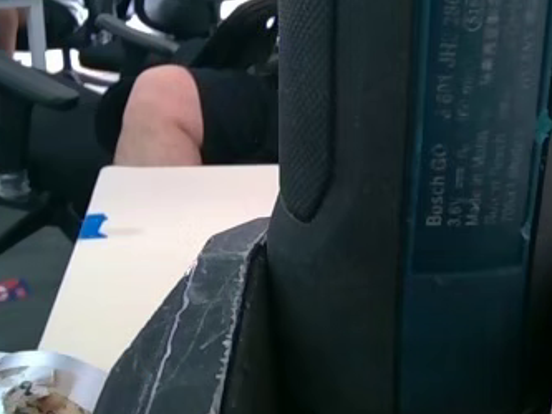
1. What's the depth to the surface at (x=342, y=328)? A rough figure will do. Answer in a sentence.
The surface at (x=342, y=328) lies at roughly 0.07 m from the camera.
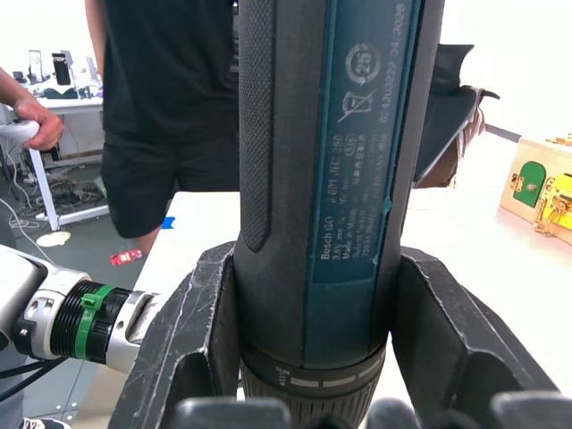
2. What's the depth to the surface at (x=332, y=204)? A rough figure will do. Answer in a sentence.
The surface at (x=332, y=204) lies at roughly 0.06 m from the camera.
